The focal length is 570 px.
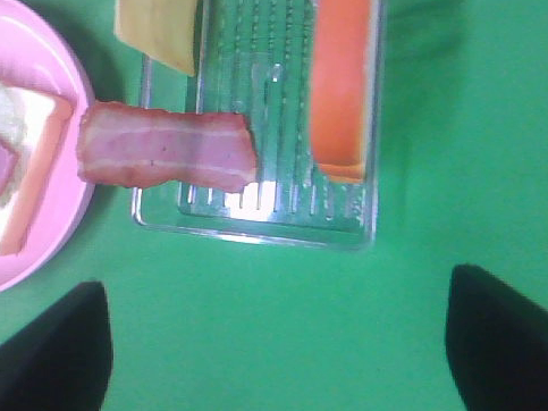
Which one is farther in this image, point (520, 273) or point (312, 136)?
point (520, 273)

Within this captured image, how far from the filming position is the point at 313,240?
0.340 meters

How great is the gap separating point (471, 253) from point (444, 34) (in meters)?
0.125

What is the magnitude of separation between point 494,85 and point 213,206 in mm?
178

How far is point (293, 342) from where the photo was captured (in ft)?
1.126

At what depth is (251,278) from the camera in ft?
1.147

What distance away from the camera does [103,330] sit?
0.386ft

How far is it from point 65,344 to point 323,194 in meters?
0.251

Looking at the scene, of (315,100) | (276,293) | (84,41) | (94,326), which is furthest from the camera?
(84,41)

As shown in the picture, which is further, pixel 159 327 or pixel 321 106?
pixel 159 327

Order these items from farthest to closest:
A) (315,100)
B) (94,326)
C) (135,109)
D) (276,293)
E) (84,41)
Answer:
1. (84,41)
2. (276,293)
3. (135,109)
4. (315,100)
5. (94,326)

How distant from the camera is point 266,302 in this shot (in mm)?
347

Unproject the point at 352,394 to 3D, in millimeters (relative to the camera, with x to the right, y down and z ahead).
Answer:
(45, 107, 335)

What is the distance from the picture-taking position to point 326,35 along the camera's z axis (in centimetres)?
21.3

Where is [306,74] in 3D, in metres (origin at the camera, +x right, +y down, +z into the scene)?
(0.020, -0.080, 0.342)

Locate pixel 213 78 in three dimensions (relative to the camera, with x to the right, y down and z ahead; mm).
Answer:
(-38, -81, 357)

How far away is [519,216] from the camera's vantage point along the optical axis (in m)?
0.313

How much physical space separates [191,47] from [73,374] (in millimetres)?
289

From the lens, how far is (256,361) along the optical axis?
0.348 meters

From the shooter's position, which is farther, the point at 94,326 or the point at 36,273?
the point at 36,273

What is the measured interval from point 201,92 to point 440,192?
15.9cm

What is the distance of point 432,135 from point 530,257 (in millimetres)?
83

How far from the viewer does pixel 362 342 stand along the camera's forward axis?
333 mm
